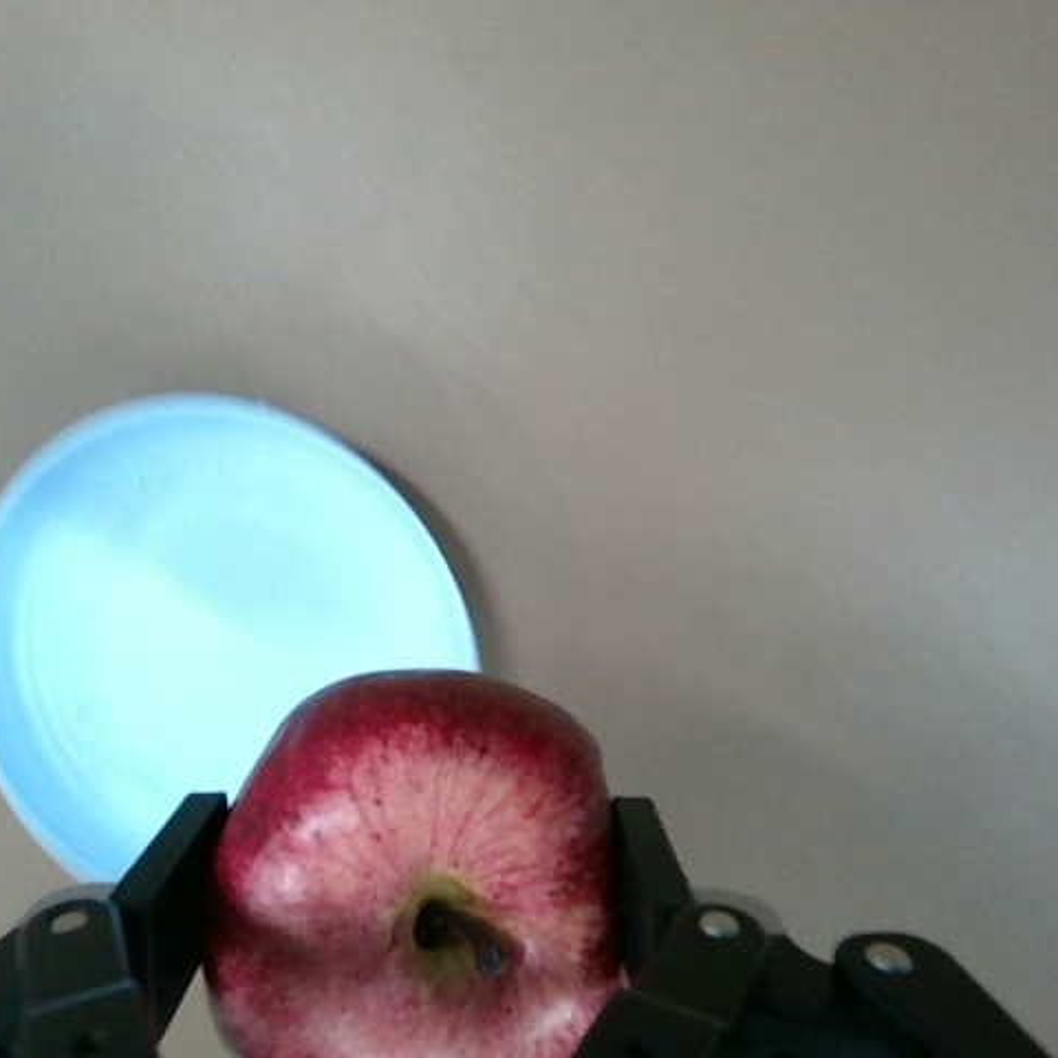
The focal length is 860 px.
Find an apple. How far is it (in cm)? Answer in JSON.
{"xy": [413, 882], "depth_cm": 12.2}
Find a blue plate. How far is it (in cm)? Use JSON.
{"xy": [197, 560], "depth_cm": 32.2}
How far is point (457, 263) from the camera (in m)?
0.297
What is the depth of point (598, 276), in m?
0.291
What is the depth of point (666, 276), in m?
0.288
